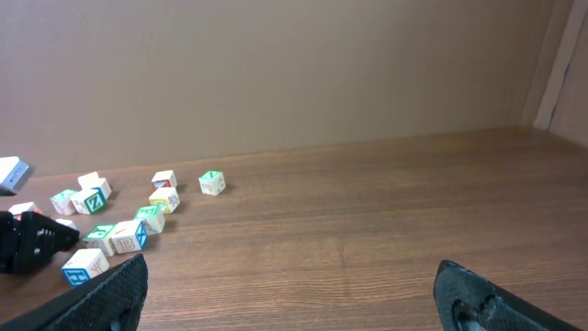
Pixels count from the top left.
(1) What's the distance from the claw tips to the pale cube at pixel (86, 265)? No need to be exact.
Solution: 33 centimeters.
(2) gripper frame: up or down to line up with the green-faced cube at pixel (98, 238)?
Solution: The gripper should go down.
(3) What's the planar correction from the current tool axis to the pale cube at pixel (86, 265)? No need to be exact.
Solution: Move the gripper 23 centimeters to the left and 17 centimeters down.
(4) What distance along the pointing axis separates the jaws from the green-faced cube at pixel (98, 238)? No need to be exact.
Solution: Roughly 22 centimeters.
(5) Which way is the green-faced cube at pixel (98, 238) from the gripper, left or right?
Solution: It's left for the green-faced cube at pixel (98, 238).
